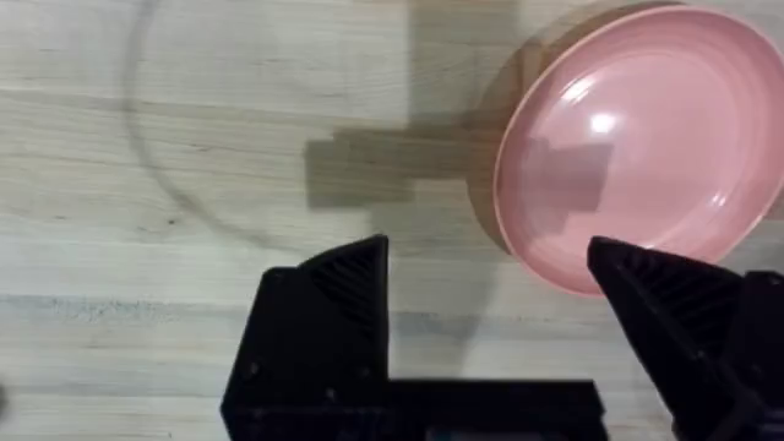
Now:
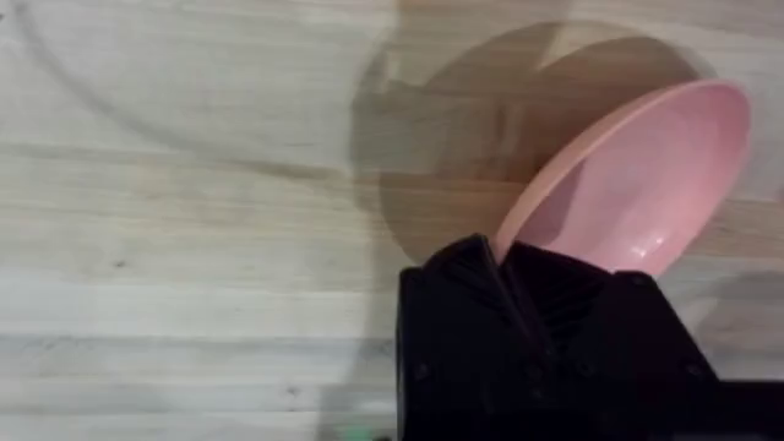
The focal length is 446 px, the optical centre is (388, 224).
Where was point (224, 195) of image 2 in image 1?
[268, 149]
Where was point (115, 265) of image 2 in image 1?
[168, 222]
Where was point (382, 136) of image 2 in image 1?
[410, 86]
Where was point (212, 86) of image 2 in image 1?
[262, 40]
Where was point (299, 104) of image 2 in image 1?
[336, 56]
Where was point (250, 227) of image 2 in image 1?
[290, 182]
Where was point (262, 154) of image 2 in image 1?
[303, 107]
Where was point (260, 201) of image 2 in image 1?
[300, 155]
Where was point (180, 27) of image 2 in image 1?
out of view
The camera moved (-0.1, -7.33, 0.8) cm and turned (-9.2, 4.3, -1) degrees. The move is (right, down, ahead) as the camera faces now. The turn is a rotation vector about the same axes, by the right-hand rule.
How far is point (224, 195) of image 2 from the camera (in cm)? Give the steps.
Match in image 1: (268, 149)
Lens distortion: small
With the camera's turn undone = (268, 149) rotated by (9.2, -4.3, 1) degrees = (227, 67)
Parallax in y = 67 - 195 = -128 px
Pixels from centre = 67 - 224 = -157 px
Depth = (focal length * move down - pixels from centre * move ahead) / parallax = (446 * (-7.33) - (-157) * 0.8) / (-128) = (-3269.18 - (-125.6)) / (-128) = -3143.58 / (-128) = 24.6 cm
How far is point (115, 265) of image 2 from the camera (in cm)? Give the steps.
Match in image 1: (168, 222)
Lens distortion: small
With the camera's turn undone = (168, 222) rotated by (9.2, -4.3, 1) degrees = (122, 144)
Parallax in y = 144 - 265 = -121 px
Pixels from centre = 144 - 224 = -80 px
Depth = (focal length * move down - pixels from centre * move ahead) / parallax = (446 * (-7.33) - (-80) * 0.8) / (-121) = (-3269.18 - (-64)) / (-121) = -3205.18 / (-121) = 26.5 cm
